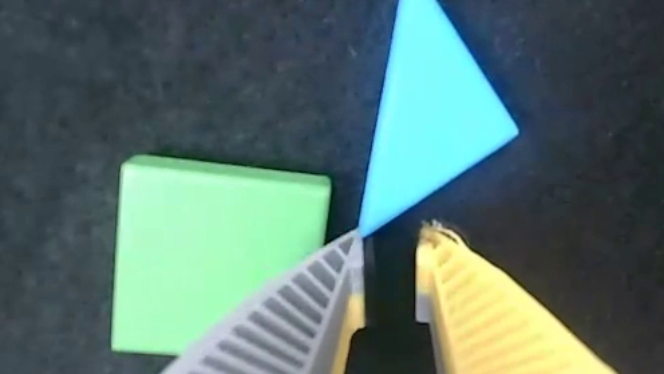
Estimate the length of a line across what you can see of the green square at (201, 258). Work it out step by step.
Actual size ~ 3.0 cm
Endpoints: (116, 252), (292, 265)
Apparent size = sqrt((292 - 116)**2 + (265 - 252)**2) = 176 px
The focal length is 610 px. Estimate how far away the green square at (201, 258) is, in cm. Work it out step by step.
Distance = focal length * actual size / apparent size = 610 * 3.0 / 176 = 10.4 cm
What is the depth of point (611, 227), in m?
0.123
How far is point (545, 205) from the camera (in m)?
0.121
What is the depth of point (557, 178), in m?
0.120
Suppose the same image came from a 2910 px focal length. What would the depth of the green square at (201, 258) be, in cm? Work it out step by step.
Distance = focal length * actual size / apparent size = 2910 * 3.0 / 176 = 49.6 cm
